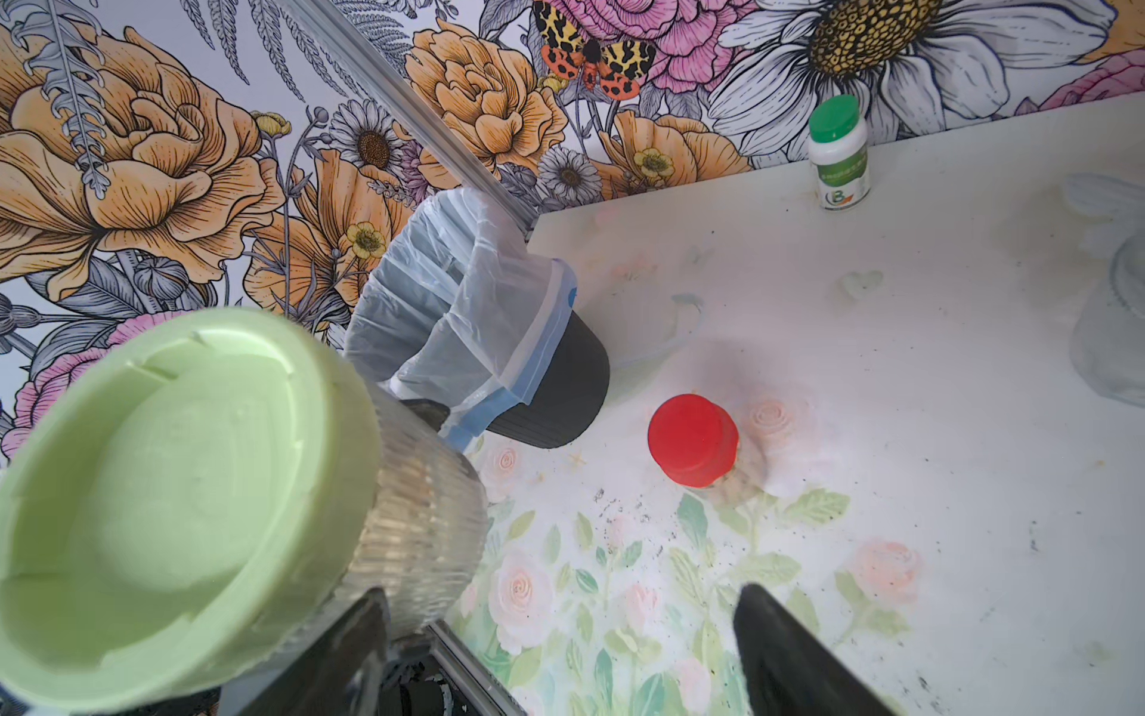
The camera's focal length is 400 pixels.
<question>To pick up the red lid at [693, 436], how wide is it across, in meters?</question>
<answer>Approximately 0.067 meters.</answer>
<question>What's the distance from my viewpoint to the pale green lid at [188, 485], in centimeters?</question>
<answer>Approximately 9.2 centimeters.</answer>
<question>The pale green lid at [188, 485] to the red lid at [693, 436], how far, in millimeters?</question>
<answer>Approximately 304 millimeters.</answer>
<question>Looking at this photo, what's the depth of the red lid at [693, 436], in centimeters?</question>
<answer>Approximately 32.5 centimeters.</answer>
